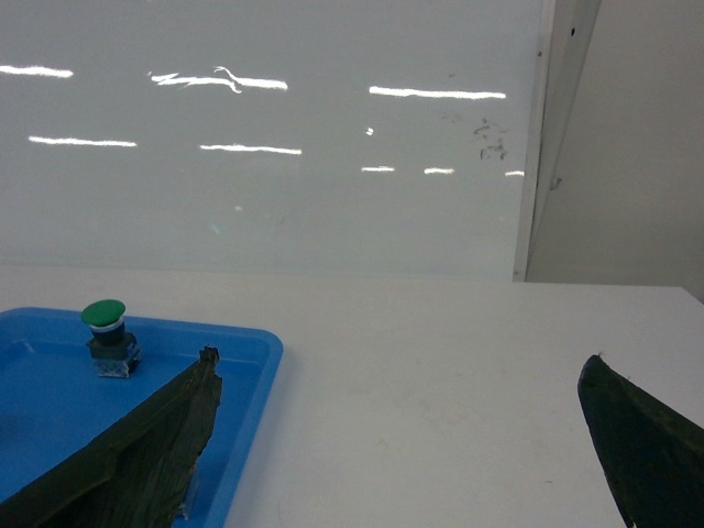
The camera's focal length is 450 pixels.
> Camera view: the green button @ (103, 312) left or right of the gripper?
left
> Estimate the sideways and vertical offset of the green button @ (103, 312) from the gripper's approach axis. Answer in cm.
left: 25 centimetres, down: 17 centimetres
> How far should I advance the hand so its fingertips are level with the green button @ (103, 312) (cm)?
around 27 centimetres
